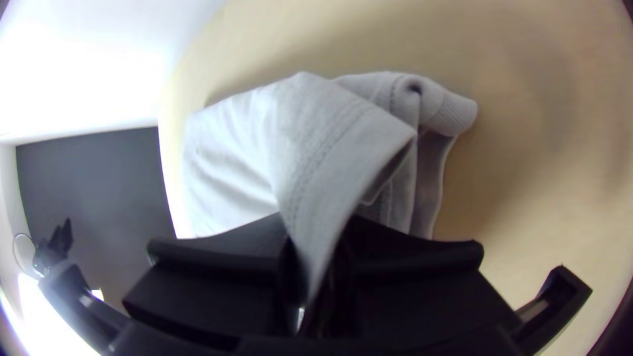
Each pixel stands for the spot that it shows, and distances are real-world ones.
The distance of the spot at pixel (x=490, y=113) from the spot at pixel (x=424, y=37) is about 4.7 centimeters.
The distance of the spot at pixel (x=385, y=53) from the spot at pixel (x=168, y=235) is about 191.7 centimeters.
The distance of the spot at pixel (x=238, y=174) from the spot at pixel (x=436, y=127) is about 17.1 centimeters.
